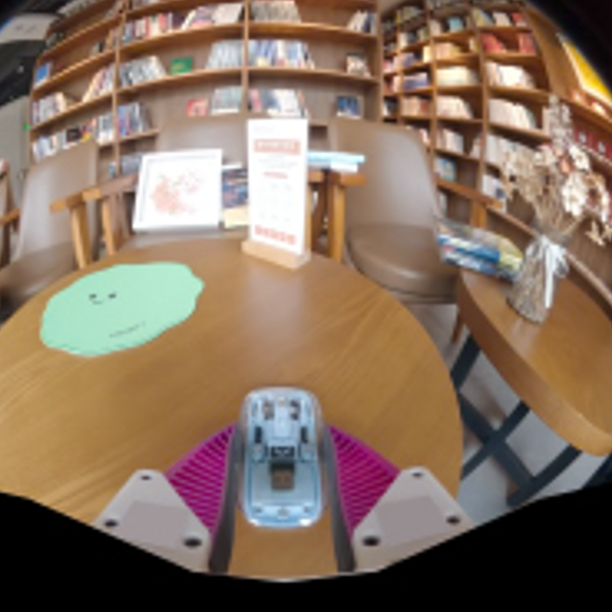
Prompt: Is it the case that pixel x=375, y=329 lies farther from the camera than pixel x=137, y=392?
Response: Yes

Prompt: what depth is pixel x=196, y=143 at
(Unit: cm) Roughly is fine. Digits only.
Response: 88

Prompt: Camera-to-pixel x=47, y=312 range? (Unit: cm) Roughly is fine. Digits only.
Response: 29

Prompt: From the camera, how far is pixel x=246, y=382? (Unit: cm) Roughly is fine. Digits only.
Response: 24

